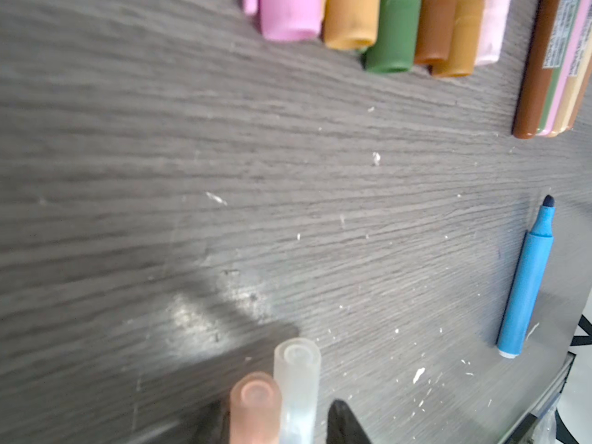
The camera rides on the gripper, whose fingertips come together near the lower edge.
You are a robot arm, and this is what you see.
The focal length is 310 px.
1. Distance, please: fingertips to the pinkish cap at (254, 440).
0.7cm
